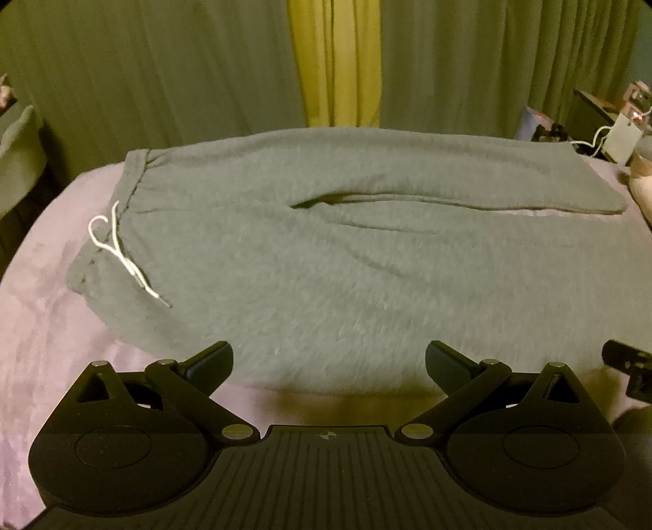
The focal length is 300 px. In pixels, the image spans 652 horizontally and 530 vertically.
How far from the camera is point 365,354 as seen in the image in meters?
0.274

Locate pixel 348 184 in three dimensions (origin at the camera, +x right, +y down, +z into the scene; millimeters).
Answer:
(22, -106, 374)

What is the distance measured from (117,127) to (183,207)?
113.9 cm

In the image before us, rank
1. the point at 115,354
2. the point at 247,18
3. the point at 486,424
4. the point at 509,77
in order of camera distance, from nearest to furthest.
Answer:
the point at 486,424 → the point at 115,354 → the point at 247,18 → the point at 509,77

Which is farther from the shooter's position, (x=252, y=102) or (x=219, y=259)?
(x=252, y=102)

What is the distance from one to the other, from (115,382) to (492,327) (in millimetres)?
323

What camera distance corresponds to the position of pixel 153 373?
81 mm

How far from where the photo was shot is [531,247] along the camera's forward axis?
332 millimetres

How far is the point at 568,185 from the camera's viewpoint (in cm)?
46.7

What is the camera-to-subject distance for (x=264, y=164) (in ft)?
1.414

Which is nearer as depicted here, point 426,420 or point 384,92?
point 426,420

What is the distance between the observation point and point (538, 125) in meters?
0.990

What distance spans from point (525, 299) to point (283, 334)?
27.0 cm

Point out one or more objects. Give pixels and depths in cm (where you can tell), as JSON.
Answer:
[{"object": "charger", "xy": [620, 135]}, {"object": "purple bed", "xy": [49, 310]}, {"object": "white drawstring", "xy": [122, 257], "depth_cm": 31.7}]

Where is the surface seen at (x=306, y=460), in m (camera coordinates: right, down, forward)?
(-0.005, 0.038, 0.052)

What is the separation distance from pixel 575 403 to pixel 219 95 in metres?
1.297

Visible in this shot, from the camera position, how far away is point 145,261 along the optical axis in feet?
1.058

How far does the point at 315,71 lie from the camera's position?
1016 millimetres
